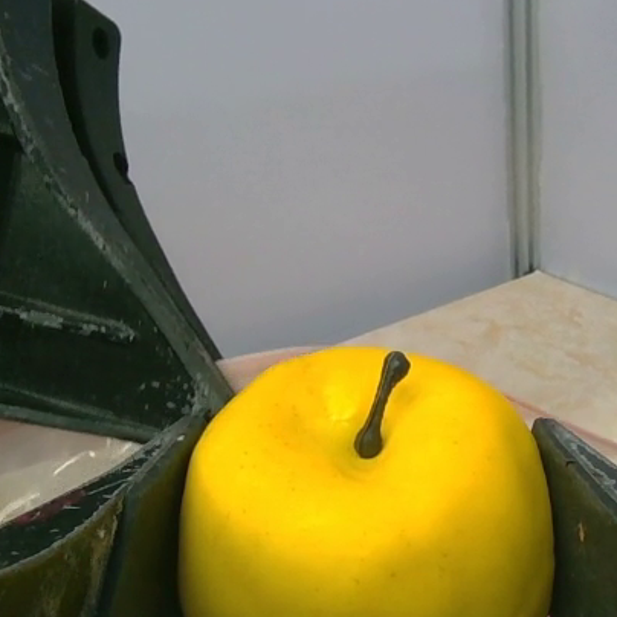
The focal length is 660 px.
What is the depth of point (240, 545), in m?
0.102
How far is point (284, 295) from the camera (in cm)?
78.0
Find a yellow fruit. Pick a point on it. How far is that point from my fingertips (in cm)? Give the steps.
Where the fingertips would meet: at (376, 436), depth ~ 14.9 cm
Yellow fruit: at (368, 561), depth ~ 9.8 cm
Forward = object depth - fingertip depth = 9.8 - 14.9 = -5.1 cm
Right of the fingertips ~ 0.0 cm
Down from the fingertips ~ 1.2 cm
Distance = sqrt(forward**2 + right**2 + down**2) = sqrt((-5.1)**2 + 0.0**2 + 1.2**2) = 5.2 cm
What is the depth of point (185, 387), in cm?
15.0
